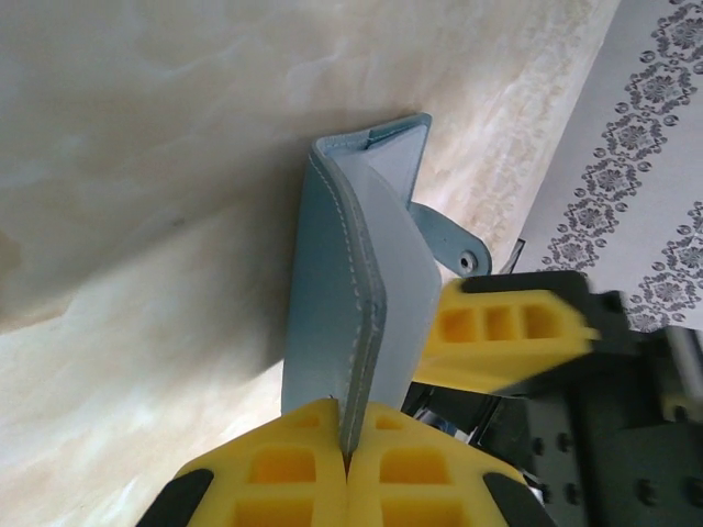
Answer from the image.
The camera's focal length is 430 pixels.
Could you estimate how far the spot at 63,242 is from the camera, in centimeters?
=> Around 8.2 centimeters.
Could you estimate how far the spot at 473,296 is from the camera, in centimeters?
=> 13.4 centimeters or so.
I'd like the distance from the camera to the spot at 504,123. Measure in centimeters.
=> Roughly 29.2 centimeters.
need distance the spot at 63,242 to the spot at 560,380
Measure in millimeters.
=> Estimated: 154 millimeters.
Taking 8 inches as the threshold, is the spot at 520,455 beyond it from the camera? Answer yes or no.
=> yes
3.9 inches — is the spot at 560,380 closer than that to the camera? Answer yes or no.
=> no
